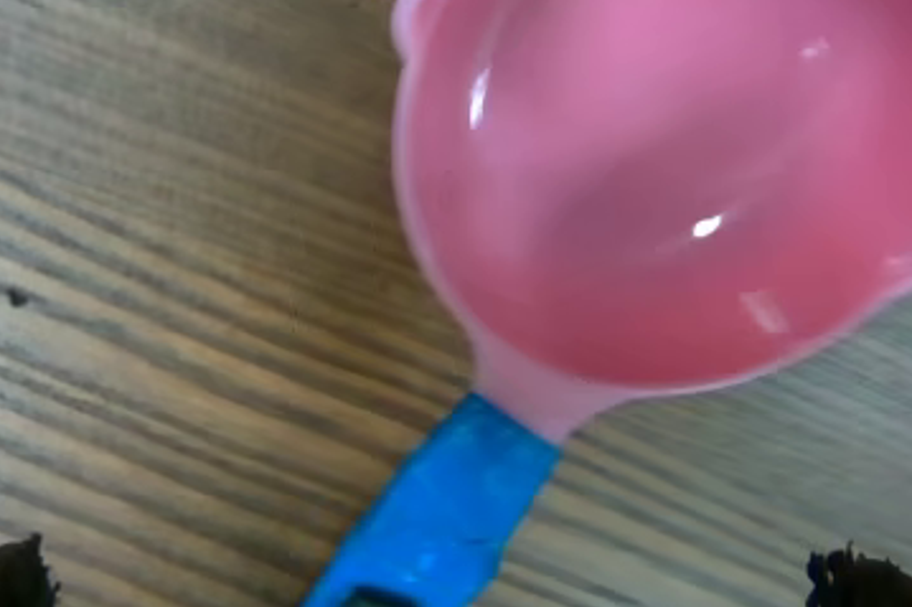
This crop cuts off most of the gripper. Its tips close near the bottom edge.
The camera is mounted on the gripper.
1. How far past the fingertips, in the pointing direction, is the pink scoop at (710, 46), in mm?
52 mm
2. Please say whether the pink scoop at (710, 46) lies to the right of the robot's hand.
yes
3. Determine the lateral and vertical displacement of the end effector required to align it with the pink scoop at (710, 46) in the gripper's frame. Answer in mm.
right: 38 mm / up: 53 mm
